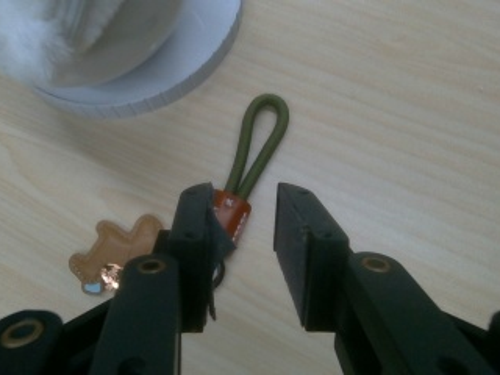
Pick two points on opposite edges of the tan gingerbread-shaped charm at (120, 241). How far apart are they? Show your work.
True span ≈ 5.5 cm
Edges: (81, 282), (146, 215)
Span in pixels = √((146 − 81)² + (282 − 215)²) = 93 px
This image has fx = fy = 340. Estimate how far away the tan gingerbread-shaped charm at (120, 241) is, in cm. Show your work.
Distance from the camera = focal length × true span / span in pixels = 340 × 5.5 / 93 = 20.1 cm
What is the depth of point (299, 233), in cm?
8.0
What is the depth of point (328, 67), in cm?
21.5
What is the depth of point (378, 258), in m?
0.073
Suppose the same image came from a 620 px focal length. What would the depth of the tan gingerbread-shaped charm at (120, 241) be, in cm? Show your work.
Distance from the camera = focal length × true span / span in pixels = 620 × 5.5 / 93 = 36.7 cm
